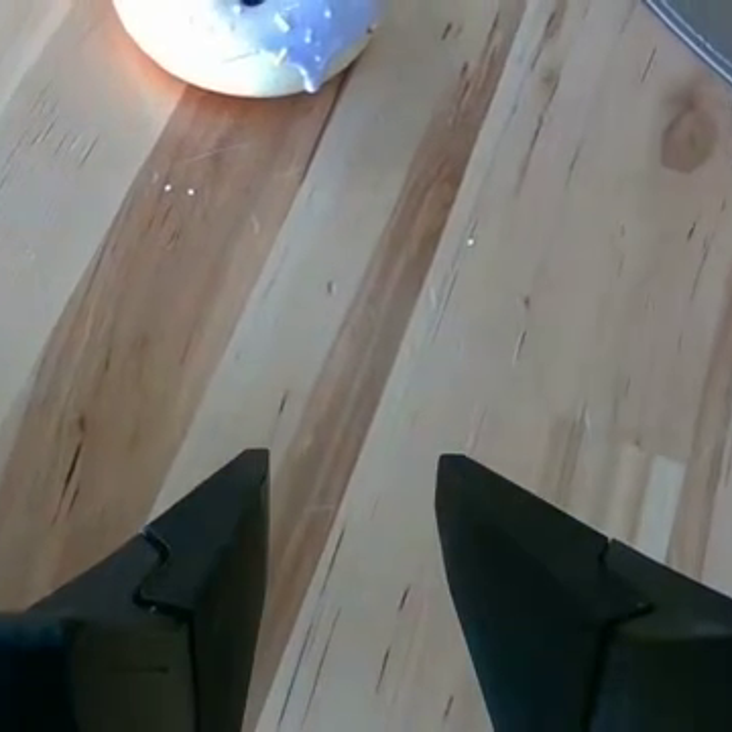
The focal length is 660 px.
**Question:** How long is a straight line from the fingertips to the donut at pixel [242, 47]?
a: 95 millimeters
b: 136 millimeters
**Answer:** b

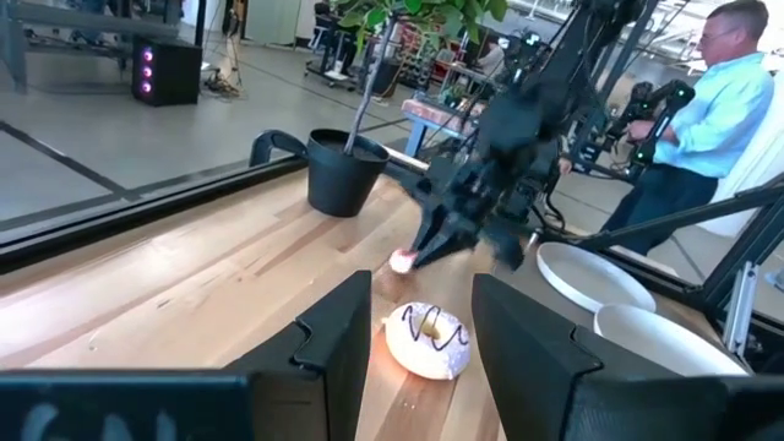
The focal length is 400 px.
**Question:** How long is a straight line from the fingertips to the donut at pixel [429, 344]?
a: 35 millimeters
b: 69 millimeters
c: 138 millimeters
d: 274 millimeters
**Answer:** d

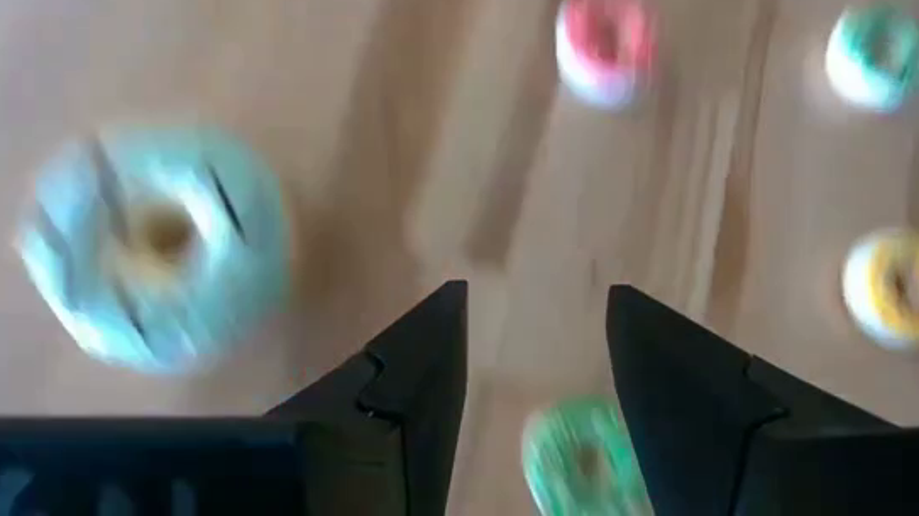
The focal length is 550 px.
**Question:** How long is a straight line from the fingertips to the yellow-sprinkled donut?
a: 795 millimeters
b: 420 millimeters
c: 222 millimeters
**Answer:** c

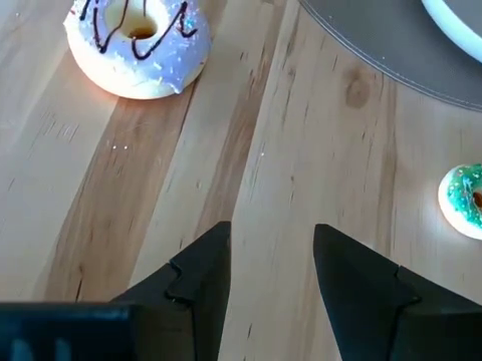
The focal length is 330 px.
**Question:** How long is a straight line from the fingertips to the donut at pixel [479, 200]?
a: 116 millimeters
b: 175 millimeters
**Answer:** b

